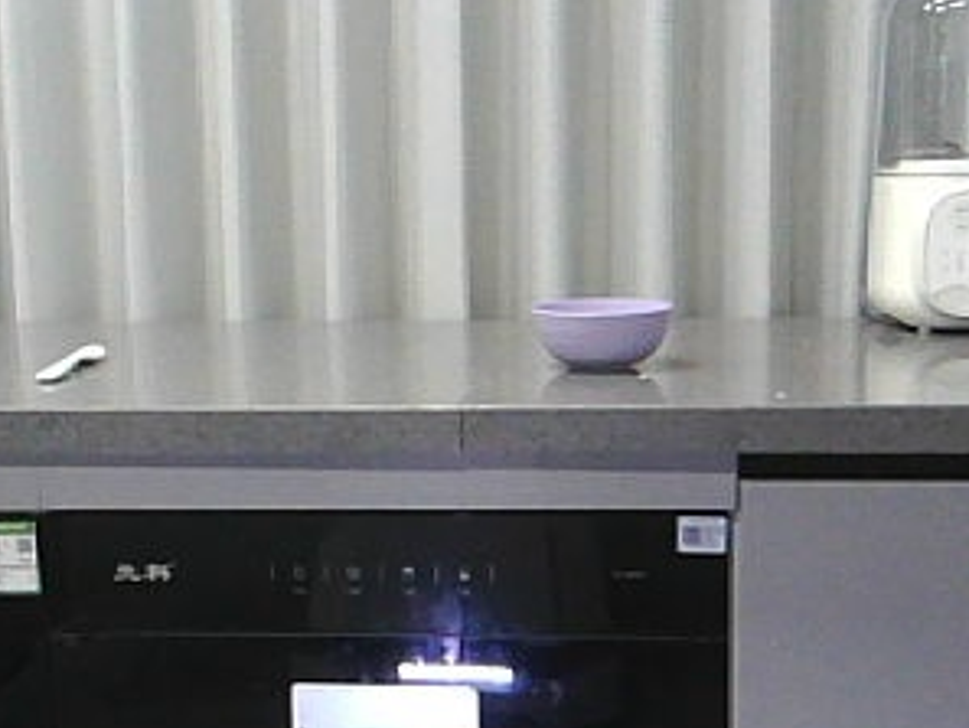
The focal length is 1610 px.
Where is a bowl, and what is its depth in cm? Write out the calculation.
Pixel: (592, 334)
Opposite edges: (539, 334), (663, 334)
Size in the image = 663 - 539 = 124 px
True size ≈ 11.2 cm
Depth = focal length · true size / size in the image = 1610 · 11.2 / 124 = 145.4 cm
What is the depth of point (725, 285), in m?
1.918
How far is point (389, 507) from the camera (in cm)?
133.5
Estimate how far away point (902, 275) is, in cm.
169.9
